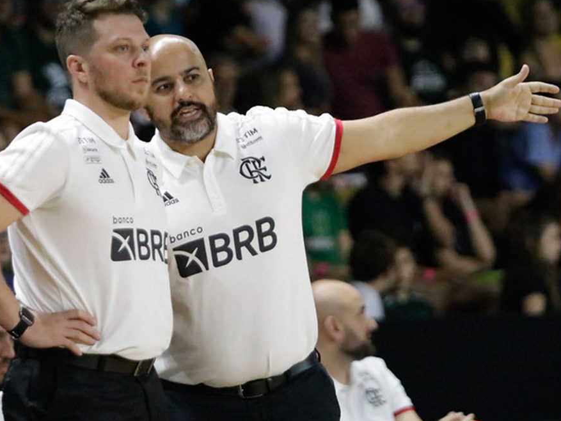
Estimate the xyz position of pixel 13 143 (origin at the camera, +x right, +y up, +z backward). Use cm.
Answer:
(-80, 20, -719)

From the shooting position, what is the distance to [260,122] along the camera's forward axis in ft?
28.3

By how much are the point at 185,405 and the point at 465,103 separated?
147cm

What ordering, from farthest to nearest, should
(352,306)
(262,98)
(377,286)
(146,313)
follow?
(262,98), (377,286), (352,306), (146,313)

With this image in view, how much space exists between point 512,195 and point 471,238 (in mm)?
1420

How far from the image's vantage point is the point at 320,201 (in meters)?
17.0

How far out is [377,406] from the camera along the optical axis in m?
11.1

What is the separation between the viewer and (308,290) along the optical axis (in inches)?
330

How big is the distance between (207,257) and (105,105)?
763mm

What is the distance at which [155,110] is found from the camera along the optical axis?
856cm

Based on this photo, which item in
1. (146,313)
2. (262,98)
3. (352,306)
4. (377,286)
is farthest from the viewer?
(262,98)

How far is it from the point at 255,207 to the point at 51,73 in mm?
8732

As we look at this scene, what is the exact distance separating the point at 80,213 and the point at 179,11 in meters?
12.3

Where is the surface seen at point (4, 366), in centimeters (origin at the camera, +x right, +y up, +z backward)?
(-111, -63, -967)

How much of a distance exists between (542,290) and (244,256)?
7.42 metres

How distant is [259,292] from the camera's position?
26.6 ft

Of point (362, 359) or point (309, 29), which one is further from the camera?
point (309, 29)

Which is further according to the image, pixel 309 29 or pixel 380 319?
pixel 309 29

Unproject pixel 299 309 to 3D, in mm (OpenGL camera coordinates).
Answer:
(64, -340, -8253)

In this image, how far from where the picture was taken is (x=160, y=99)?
8.51m

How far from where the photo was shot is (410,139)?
8.44m

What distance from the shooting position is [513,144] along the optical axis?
1989 centimetres
